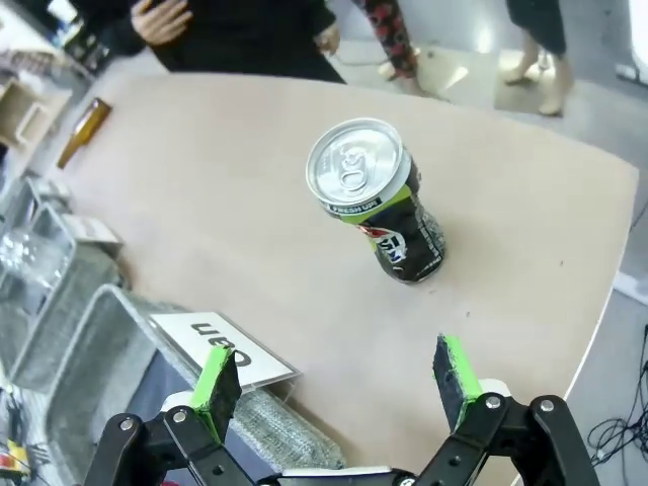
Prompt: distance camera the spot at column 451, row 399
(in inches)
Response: 4.7 in from the camera.

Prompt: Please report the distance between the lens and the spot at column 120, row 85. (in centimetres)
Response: Roughly 77.3 cm from the viewpoint.

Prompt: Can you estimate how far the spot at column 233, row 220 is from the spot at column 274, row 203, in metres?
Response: About 0.054 m.

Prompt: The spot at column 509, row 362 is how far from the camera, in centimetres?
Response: Estimated at 22.8 cm.

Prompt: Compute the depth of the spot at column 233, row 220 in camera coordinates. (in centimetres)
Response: Roughly 39.4 cm from the viewpoint.

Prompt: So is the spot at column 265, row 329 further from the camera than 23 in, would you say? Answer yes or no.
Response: No

